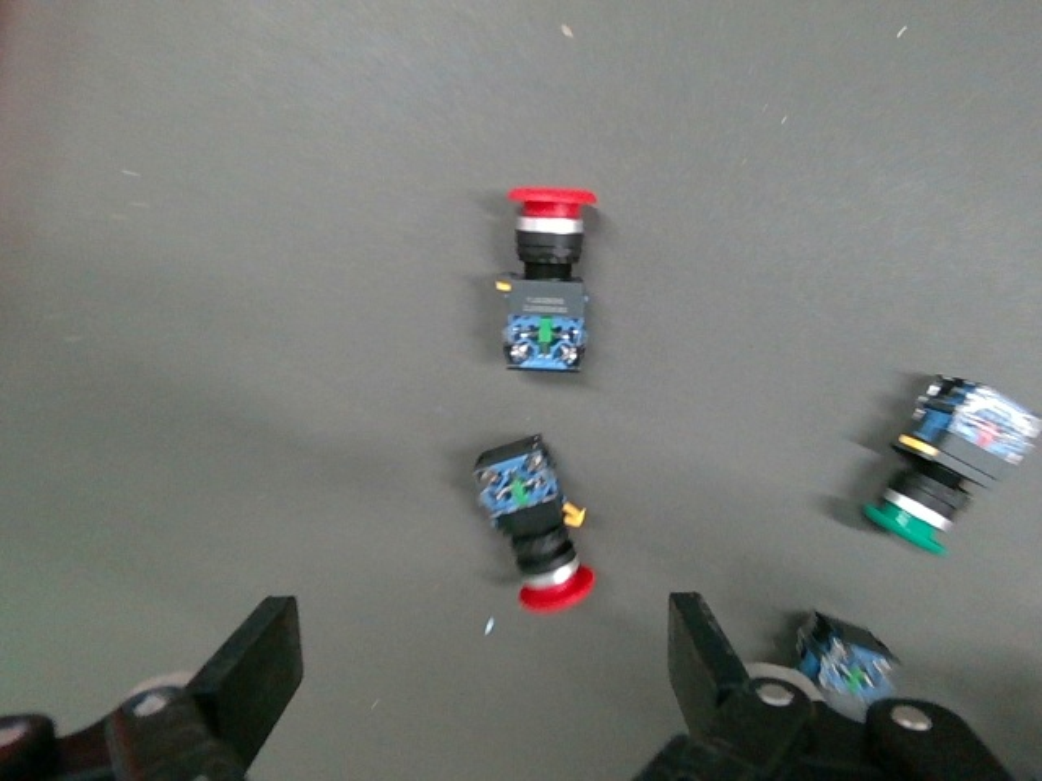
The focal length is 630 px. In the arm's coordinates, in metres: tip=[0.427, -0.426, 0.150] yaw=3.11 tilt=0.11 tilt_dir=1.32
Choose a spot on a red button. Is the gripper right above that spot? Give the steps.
Red button: at (536, 526)
Going straight down, the gripper lands at: (510, 478)
Error right in the picture ~ 0.011 m
Error up in the picture ~ -0.025 m
Picture right, in the arm's axes = (cos(yaw), sin(yaw)) = (cos(3.11), sin(3.11)) = (-1.000, 0.032)
Picture up, in the arm's axes = (-sin(yaw), cos(yaw)) = (-0.032, -1.000)
Move = error right * picture right + error up * picture up = 0.011 * (-1.000, 0.032) + (-0.025) * (-0.032, -1.000) = (-0.010, 0.025) m
Target = tip + move = (0.427, -0.426) + (-0.010, 0.025) = (0.417, -0.401) m
Length of the move = sqrt((-0.010)**2 + 0.025**2) = 0.027 m
Lined up (within 0.02 m)? 0.027 >= 0.02, so no
